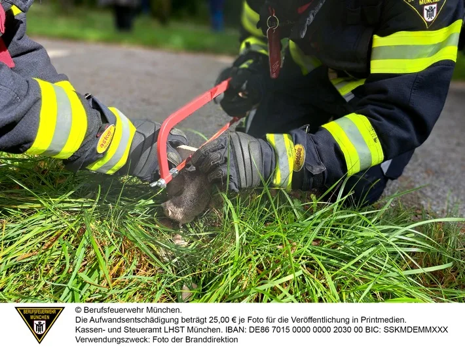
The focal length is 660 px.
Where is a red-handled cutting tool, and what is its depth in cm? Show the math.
Location: (176, 121)
Endpoints: (150, 185), (228, 79)
Size in the image = √((228 − 150)² + (185 − 79)²) = 132 px
Physical size ≈ 23.9 cm
Distance = focal length × physical size ÷ size in the image = 660 × 23.9 ÷ 132 = 119.5 cm
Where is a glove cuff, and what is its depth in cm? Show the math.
Location: (105, 142)
Endpoints: (91, 170), (120, 111)
Size in the image = √((120 − 91)² + (170 − 111)²) = 66 px
Physical size ≈ 11.6 cm
Distance = focal length × physical size ÷ size in the image = 660 × 11.6 ÷ 66 = 116.0 cm
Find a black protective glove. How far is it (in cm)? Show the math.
Location: (236, 161)
Endpoints: (192, 159), (275, 161)
Size in the image = √((275 − 192)² + (161 − 159)²) = 83 px
Physical size ≈ 14.8 cm
Distance = focal length × physical size ÷ size in the image = 660 × 14.8 ÷ 83 = 117.7 cm
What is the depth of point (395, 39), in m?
1.19
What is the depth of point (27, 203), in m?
1.23
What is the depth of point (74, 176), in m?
1.28
